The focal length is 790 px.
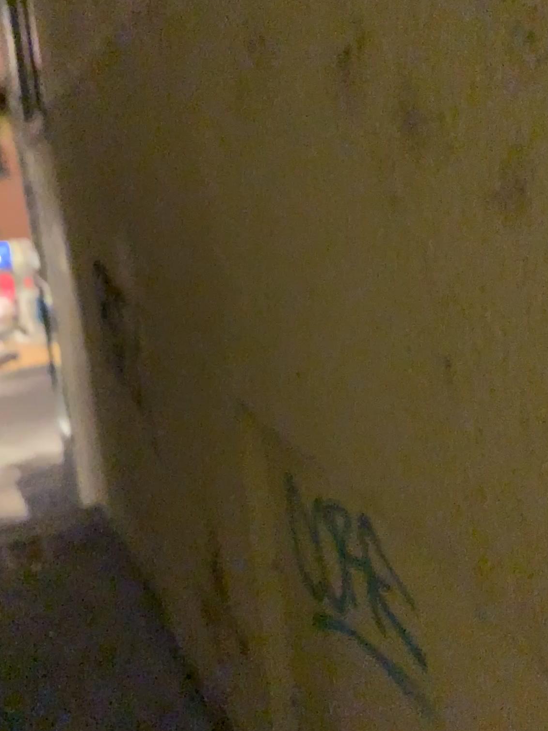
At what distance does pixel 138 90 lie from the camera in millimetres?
2527

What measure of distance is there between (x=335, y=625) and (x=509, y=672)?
2.61 ft

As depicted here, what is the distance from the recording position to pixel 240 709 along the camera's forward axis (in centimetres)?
287

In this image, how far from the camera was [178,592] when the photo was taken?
11.8 ft

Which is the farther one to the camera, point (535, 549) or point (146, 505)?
point (146, 505)

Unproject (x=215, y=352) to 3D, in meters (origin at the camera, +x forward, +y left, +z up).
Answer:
(2.31, 0.17, 0.04)

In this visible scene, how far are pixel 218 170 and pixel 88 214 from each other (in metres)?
2.49

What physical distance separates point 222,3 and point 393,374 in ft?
3.18

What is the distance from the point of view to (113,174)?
3296mm

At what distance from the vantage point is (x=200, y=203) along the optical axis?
2.15 metres

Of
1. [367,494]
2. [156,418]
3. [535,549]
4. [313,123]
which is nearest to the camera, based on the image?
[535,549]

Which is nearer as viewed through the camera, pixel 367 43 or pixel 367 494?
pixel 367 43

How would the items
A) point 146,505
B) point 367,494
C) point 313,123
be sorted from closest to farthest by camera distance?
point 313,123 → point 367,494 → point 146,505

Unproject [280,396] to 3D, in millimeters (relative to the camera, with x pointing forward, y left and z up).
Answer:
(1865, -16, -73)

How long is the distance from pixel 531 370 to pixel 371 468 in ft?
1.82

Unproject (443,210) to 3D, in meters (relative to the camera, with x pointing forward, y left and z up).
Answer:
(1.08, -0.24, 0.21)

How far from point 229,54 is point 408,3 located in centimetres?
77

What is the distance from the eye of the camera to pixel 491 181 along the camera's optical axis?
97 centimetres

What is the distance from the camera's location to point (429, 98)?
105 cm

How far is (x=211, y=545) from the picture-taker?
2945 millimetres

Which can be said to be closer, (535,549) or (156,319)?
(535,549)

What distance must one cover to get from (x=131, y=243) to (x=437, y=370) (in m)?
2.22

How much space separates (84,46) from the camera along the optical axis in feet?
11.0
